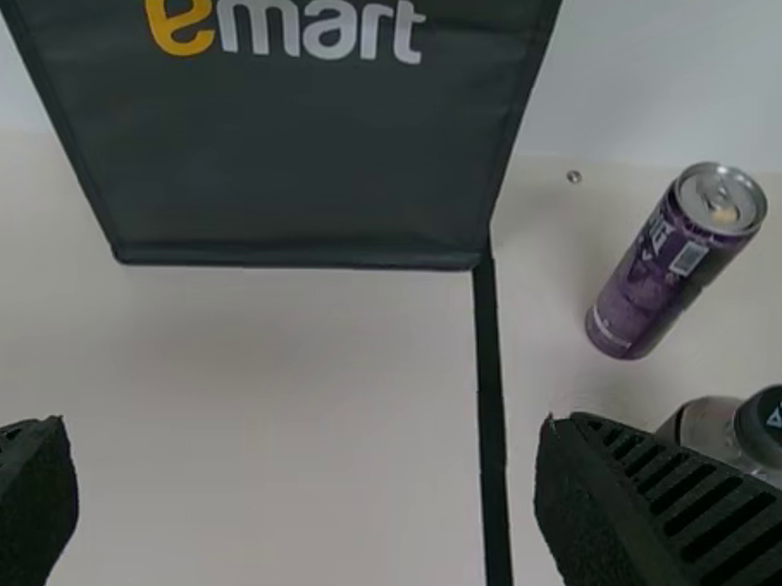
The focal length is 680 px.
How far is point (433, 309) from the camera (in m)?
0.53
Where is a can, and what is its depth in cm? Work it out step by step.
Location: (664, 269)
Opposite edges: (593, 342), (747, 172)
Size in the image = √((747 - 593)² + (342 - 172)²) = 229 px
True size ≈ 15.7 cm
Depth = focal length × true size / size in the image = 680 × 15.7 / 229 = 46.6 cm
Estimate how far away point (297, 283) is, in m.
0.54
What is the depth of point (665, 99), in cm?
54.8
